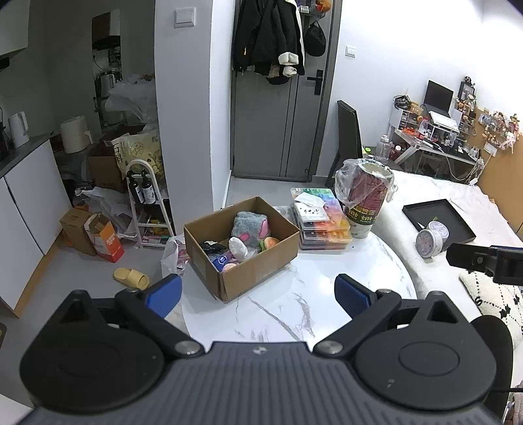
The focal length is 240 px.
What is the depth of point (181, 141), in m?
1.059
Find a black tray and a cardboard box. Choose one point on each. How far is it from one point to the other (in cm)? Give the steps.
Black tray: pixel (438, 210), depth: about 119.6 cm
Cardboard box: pixel (227, 285), depth: about 43.4 cm
Gap across the image: about 117.2 cm
Depth gap = 119.6 - 43.4 = 76.2 cm
Total distance = sqrt(gap across the image^2 + depth gap^2) = sqrt(117.2^2 + 76.2^2) = 139.8 cm
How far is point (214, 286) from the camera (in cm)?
45.5
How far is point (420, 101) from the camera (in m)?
1.655
